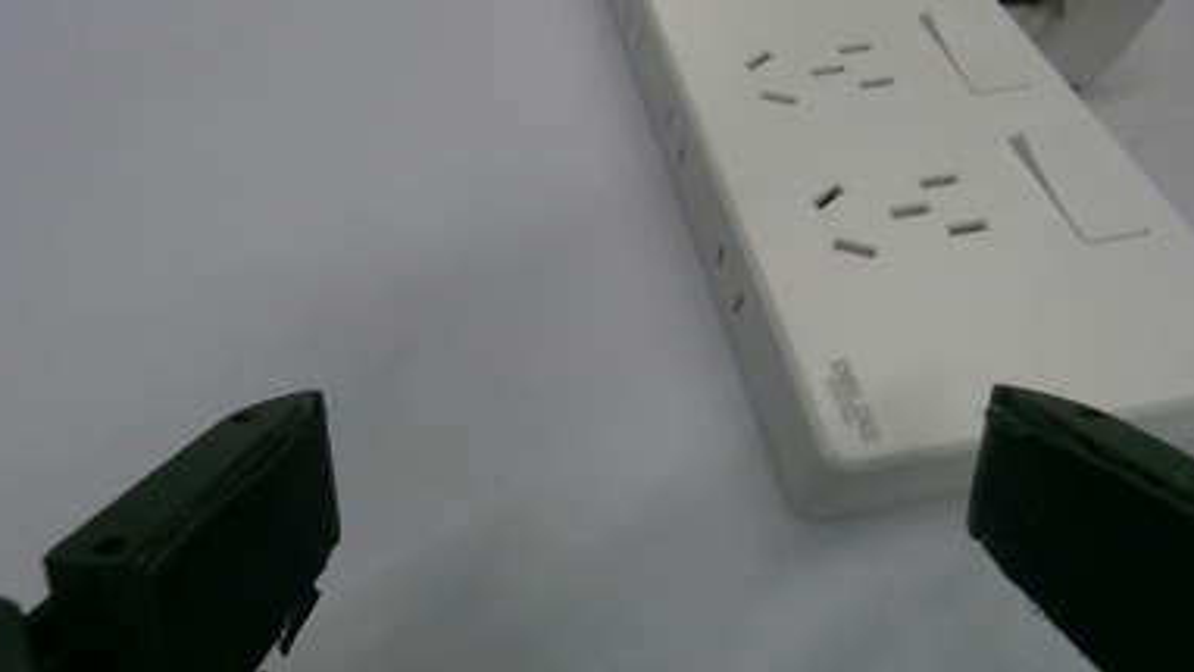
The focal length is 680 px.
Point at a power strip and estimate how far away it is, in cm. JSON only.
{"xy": [948, 251], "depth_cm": 12.8}
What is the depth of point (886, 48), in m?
0.158
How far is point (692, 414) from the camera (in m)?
0.140
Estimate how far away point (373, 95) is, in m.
0.193
